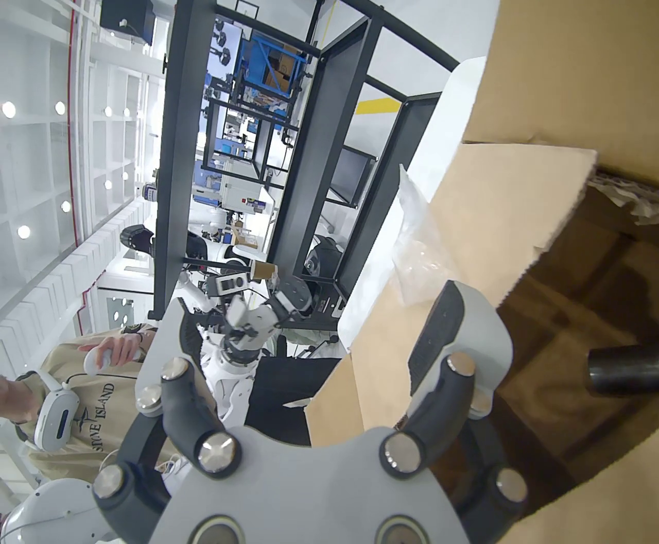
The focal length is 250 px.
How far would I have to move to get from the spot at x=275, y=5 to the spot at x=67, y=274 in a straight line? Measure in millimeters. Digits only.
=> 4817
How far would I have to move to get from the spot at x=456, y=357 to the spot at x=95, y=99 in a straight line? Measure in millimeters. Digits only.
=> 6000
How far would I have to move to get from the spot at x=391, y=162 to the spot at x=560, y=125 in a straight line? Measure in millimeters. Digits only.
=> 839
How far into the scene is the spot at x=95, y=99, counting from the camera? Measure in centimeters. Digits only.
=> 372.9
